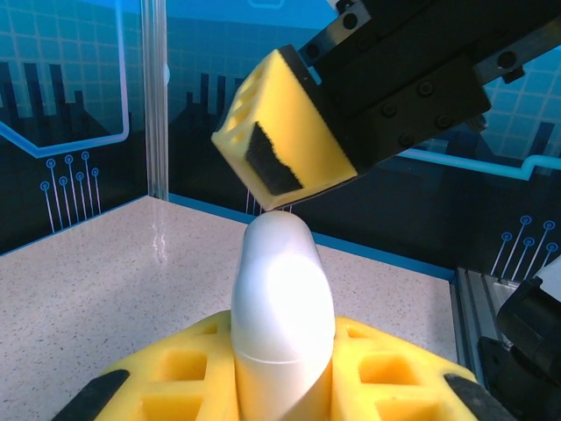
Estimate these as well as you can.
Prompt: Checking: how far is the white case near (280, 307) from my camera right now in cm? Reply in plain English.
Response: The z-distance from the camera to the white case near (280, 307) is 7.1 cm.

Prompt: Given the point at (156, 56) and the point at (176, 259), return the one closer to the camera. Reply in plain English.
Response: Depth-wise, of the point at (156, 56) and the point at (176, 259), the nearer is the point at (176, 259).

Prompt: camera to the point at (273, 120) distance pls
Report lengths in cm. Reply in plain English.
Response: Relative to the camera, the point at (273, 120) sits at a depth of 10.2 cm.

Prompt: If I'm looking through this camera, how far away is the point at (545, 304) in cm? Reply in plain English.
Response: The camera sees the point at (545, 304) at a depth of 33.5 cm.

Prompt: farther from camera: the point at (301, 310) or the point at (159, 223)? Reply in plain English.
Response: Between the point at (159, 223) and the point at (301, 310), the one that lies farther from the camera is the point at (159, 223).

